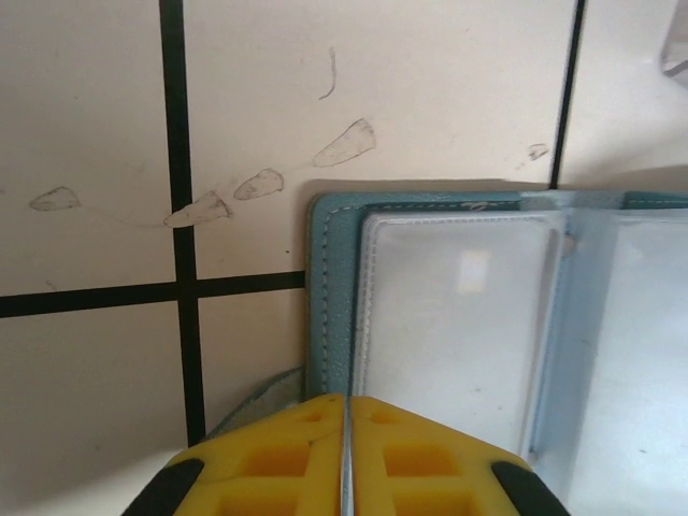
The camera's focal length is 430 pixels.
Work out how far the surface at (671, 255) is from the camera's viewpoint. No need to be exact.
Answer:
5 inches
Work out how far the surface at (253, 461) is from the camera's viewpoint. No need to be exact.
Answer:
3 inches
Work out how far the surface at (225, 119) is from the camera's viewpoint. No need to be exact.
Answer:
3 inches
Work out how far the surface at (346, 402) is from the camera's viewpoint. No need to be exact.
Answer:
4 inches
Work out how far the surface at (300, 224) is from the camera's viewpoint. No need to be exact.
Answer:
4 inches
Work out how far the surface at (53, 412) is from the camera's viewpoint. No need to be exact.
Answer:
3 inches
